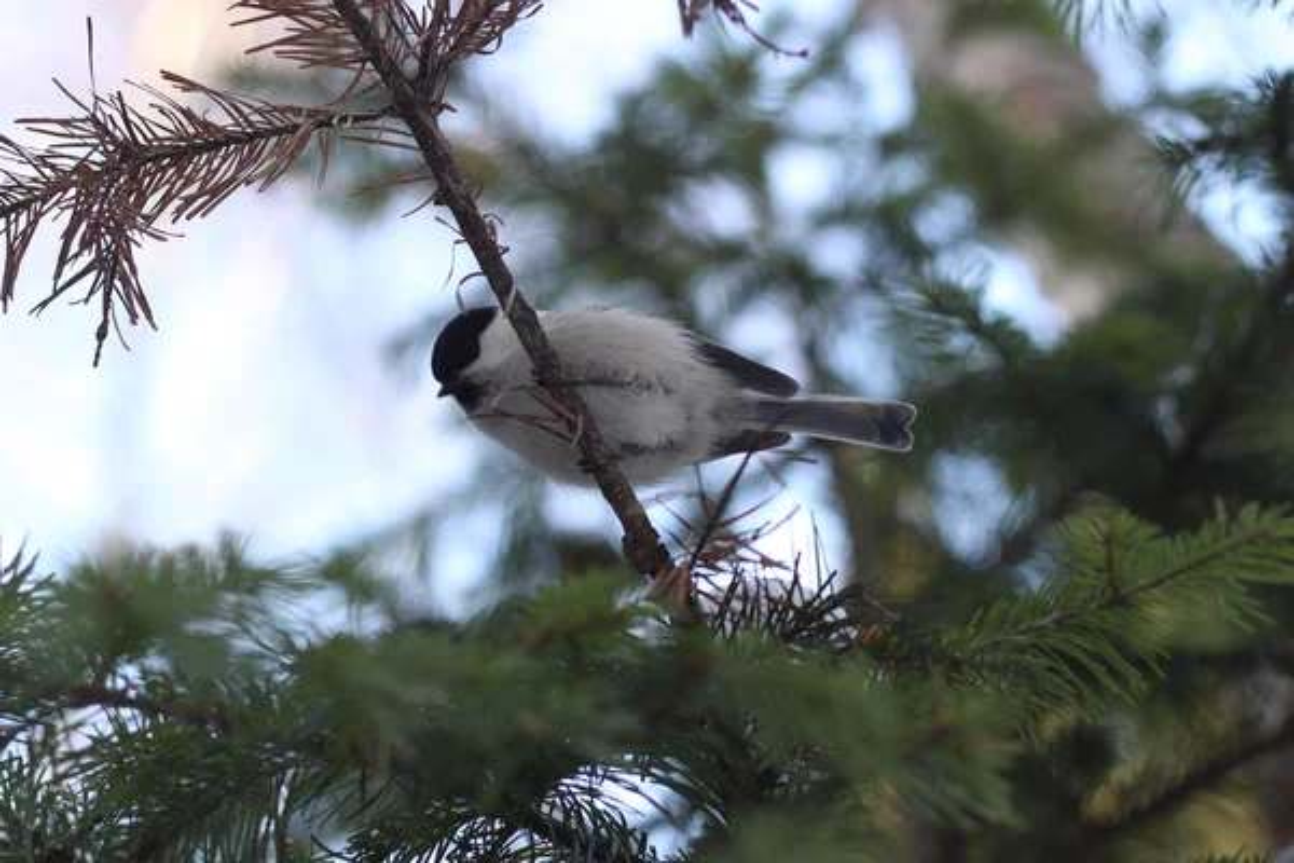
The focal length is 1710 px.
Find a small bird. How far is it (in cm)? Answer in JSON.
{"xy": [643, 393], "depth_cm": 38.9}
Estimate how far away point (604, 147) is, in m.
0.471
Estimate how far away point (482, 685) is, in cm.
24.4
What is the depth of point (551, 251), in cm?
47.9
